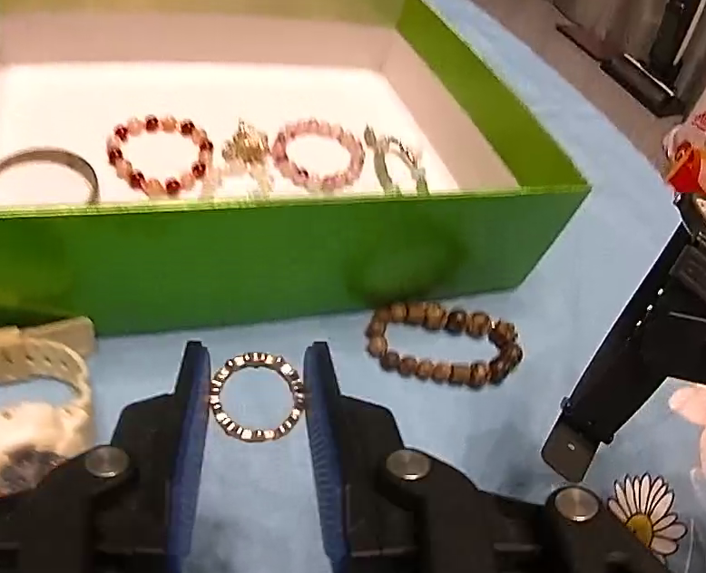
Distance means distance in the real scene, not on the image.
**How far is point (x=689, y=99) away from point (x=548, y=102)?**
Point (x=689, y=99) and point (x=548, y=102) are 78.1 in apart.

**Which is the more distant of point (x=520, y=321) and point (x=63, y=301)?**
Looking at point (x=520, y=321) and point (x=63, y=301), the one further back is point (x=520, y=321).

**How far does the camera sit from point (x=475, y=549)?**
From where the picture was taken, point (x=475, y=549) is about 2.8 in away.

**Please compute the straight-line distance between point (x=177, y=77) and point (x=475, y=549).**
The 3D distance between point (x=177, y=77) and point (x=475, y=549) comes to 12.9 in.

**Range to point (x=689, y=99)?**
From where the picture was taken, point (x=689, y=99) is about 75.4 in away.

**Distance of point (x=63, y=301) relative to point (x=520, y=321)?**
The real-world distance between point (x=520, y=321) and point (x=63, y=301) is approximately 8.5 in.

